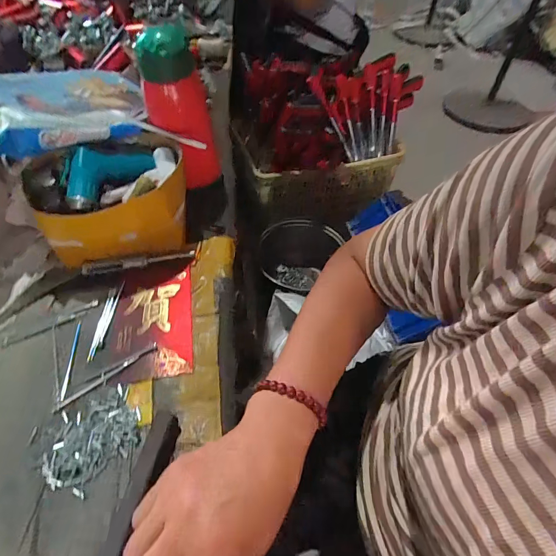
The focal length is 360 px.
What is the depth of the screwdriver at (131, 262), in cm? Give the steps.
Edge pixels: (81, 270), (195, 256)
True size across the view ~ 14.4 cm
Apparent size = sqrt((195 - 81)**2 + (270 - 256)**2) = 115 px
Depth = focal length * true size / apparent size = 360 * 14.4 / 115 = 45.1 cm
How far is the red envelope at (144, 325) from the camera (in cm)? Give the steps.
Edge pixels: (187, 266), (186, 373)
True size across the view ~ 12.0 cm
Apparent size = sqrt((187 - 186)**2 + (373 - 266)**2) = 107 px
Depth = focal length * true size / apparent size = 360 * 12.0 / 107 = 40.4 cm
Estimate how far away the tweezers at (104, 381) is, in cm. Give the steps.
Edge pixels: (53, 410), (155, 345)
True size across the view ~ 12.3 cm
Apparent size = sqrt((155 - 53)**2 + (410 - 345)**2) = 121 px
Depth = focal length * true size / apparent size = 360 * 12.3 / 121 = 36.6 cm
